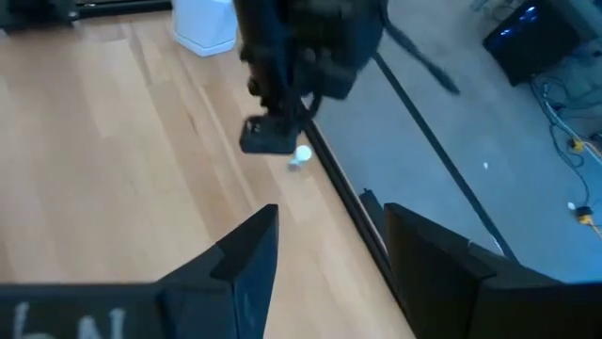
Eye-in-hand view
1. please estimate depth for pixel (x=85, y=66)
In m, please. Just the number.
0.521
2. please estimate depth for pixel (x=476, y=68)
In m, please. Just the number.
2.396
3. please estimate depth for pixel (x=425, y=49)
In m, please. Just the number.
2.288
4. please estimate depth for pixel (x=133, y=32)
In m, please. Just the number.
0.577
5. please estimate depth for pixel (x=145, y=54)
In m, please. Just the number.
0.567
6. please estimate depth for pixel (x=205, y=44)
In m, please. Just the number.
0.581
